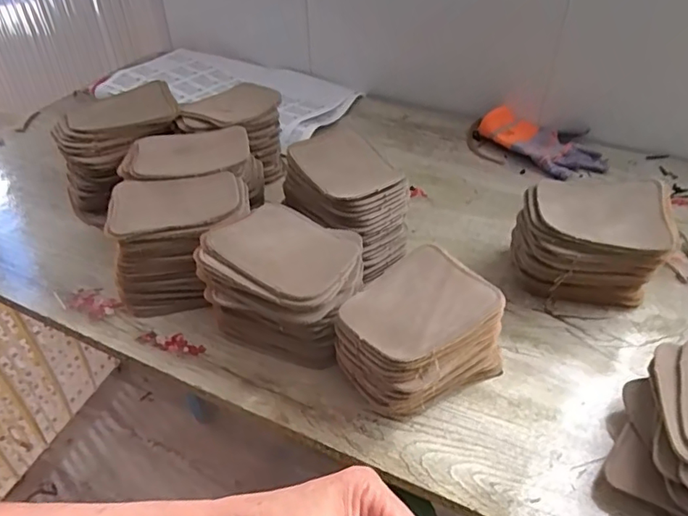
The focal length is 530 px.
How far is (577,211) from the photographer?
52.0 centimetres

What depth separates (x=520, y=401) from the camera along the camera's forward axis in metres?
0.460

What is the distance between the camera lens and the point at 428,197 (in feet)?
2.321

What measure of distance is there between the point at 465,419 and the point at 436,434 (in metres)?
0.030

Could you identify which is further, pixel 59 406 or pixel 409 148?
pixel 59 406

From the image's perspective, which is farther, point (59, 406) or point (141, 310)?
point (59, 406)

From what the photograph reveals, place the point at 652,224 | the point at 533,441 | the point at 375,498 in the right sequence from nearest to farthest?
the point at 375,498, the point at 533,441, the point at 652,224

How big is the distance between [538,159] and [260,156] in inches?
15.02

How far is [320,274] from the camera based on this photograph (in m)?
0.437

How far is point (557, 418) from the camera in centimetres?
44.6

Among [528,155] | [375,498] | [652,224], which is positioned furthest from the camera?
[528,155]

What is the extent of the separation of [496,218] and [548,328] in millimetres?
184

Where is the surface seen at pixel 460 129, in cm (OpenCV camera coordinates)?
(18.3, -20.1, 83.5)

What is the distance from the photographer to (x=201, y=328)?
1.717 ft

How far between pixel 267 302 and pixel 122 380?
2.825 feet

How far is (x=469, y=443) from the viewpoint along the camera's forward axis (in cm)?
42.9

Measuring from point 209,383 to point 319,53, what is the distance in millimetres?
805

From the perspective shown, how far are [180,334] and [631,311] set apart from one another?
451 millimetres

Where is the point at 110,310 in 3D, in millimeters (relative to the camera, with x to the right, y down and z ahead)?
(-236, 53, 546)

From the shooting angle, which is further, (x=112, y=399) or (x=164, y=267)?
(x=112, y=399)

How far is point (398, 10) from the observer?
1074mm

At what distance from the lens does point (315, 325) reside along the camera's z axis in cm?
44.7

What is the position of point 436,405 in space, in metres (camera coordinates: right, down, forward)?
(0.079, 0.126, 0.455)
